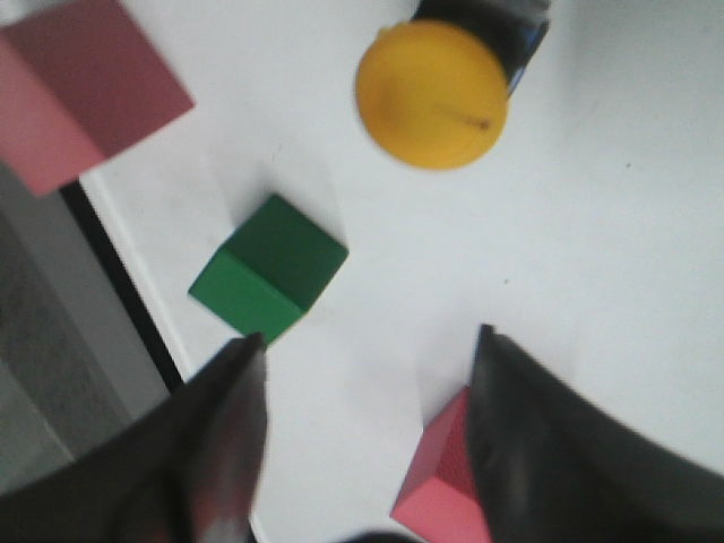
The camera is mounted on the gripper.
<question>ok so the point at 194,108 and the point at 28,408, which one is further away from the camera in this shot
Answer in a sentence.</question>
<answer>The point at 28,408 is farther.</answer>
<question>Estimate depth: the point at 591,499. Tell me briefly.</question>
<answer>Close to 7.0 centimeters.</answer>
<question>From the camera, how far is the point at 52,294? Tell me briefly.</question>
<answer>Roughly 32.1 centimeters from the viewpoint.</answer>
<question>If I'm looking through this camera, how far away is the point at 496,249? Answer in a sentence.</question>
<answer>It's 24.0 centimeters away.</answer>
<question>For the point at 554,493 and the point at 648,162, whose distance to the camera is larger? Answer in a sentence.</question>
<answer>The point at 648,162, it's more distant.</answer>
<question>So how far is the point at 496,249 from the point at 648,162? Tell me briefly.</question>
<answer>About 7.0 centimeters.</answer>
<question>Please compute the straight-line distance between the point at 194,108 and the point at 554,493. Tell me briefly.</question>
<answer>Roughly 23.4 centimeters in a straight line.</answer>
